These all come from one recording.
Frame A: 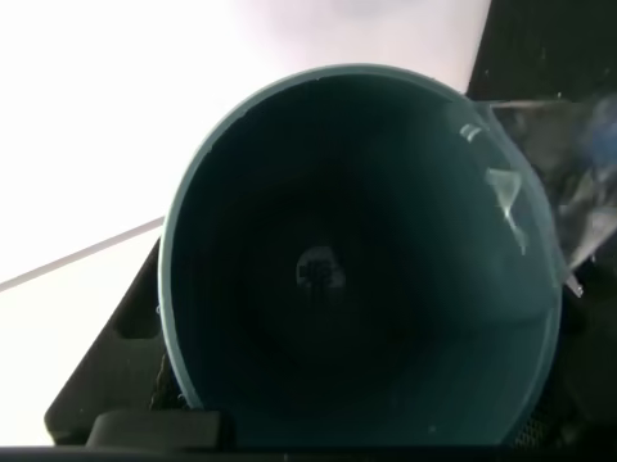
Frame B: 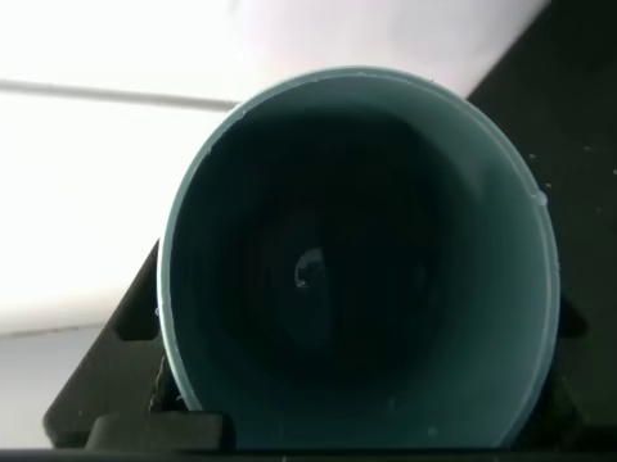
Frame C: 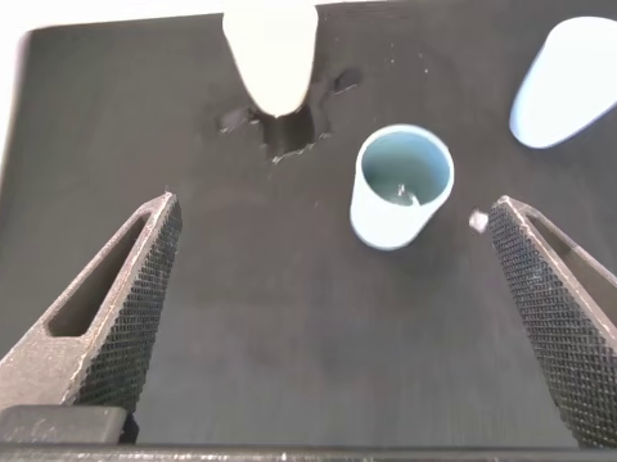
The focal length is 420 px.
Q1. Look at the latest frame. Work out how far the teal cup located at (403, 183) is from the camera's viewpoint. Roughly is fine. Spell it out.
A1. sixteen inches

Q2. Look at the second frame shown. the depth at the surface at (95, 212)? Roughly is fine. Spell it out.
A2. fifteen inches

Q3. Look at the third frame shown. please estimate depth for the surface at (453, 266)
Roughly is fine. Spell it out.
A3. fifteen inches

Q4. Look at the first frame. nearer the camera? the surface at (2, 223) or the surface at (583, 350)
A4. the surface at (583, 350)

